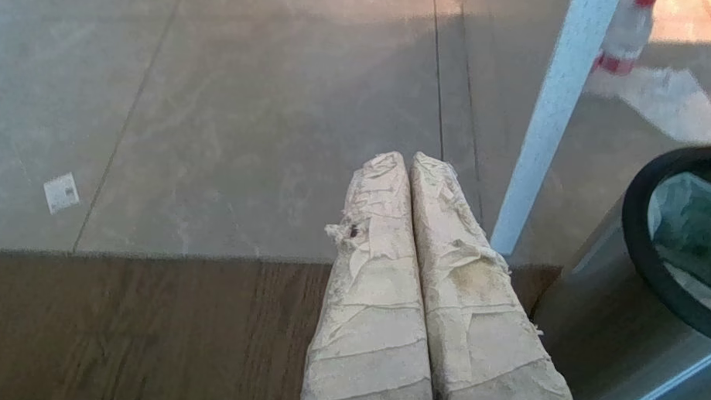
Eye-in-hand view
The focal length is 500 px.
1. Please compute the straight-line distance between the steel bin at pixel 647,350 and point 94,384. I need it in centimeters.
72.1 centimeters
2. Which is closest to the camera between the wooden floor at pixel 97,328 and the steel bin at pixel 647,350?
the steel bin
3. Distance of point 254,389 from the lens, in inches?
28.1 inches
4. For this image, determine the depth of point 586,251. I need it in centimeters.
57.5 centimeters
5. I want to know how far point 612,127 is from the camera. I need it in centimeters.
96.8 centimeters
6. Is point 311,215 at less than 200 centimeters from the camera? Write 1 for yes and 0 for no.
1
